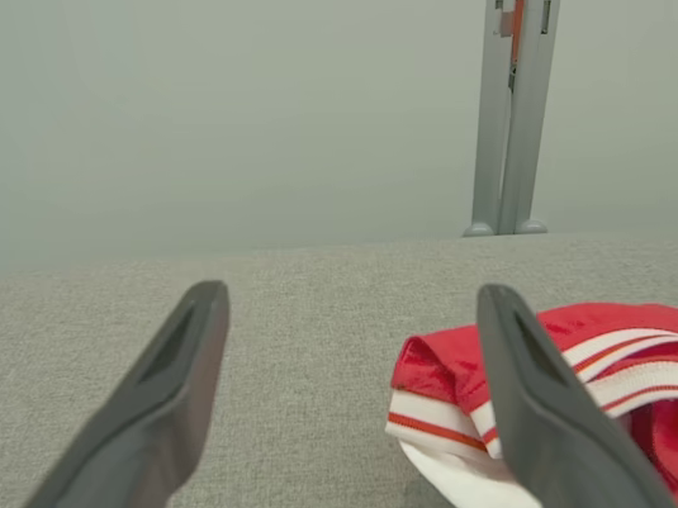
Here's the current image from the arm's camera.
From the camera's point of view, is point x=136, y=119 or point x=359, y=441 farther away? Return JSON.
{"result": "point x=136, y=119"}
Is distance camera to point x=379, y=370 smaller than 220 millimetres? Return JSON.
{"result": false}
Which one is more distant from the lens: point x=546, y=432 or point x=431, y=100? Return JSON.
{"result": "point x=431, y=100"}
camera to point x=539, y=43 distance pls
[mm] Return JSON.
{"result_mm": 684}
